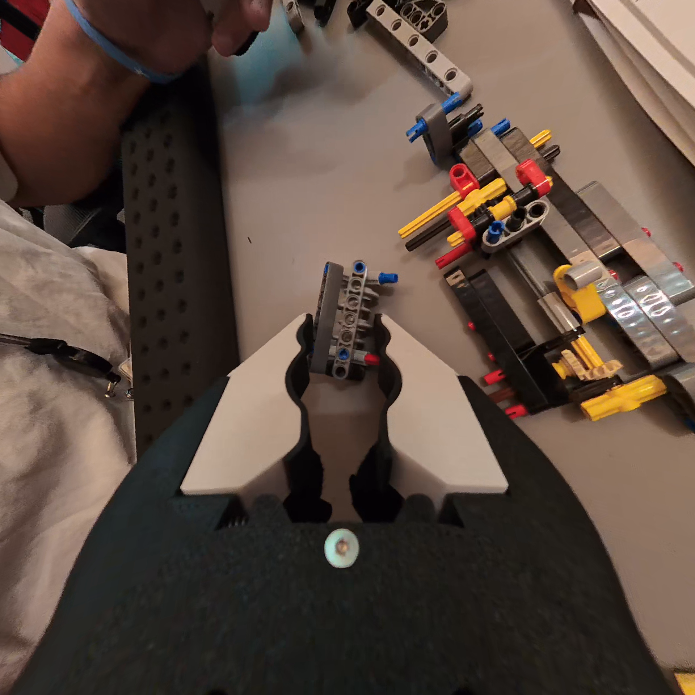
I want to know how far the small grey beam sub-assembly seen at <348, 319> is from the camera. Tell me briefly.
Looks like 141 millimeters.
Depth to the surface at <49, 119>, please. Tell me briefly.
244 millimeters or so.
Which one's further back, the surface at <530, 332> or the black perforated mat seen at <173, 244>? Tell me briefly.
The black perforated mat seen at <173, 244>.
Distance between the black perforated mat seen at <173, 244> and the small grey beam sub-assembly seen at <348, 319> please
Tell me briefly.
152 millimeters or so.
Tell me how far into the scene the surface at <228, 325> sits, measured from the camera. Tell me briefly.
Approximately 194 millimeters.
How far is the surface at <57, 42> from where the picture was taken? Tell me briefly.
Maybe 203 millimeters.
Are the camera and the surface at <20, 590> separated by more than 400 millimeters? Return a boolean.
false
